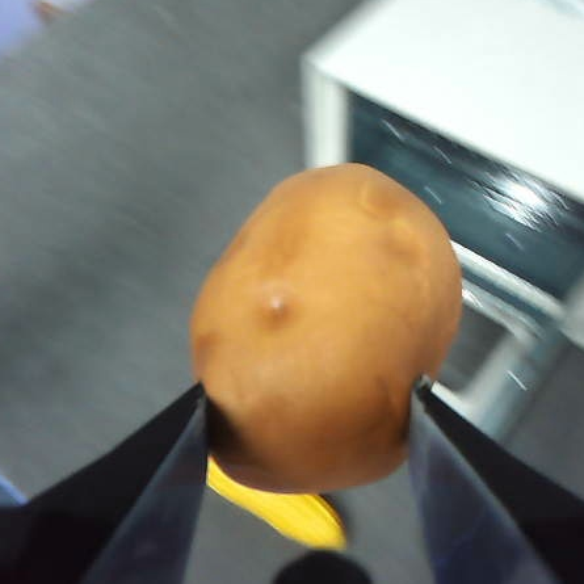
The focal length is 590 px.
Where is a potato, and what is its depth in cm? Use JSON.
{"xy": [328, 305], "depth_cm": 11.6}
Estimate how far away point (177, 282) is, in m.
0.608
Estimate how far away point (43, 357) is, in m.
0.574
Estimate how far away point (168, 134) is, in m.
0.705
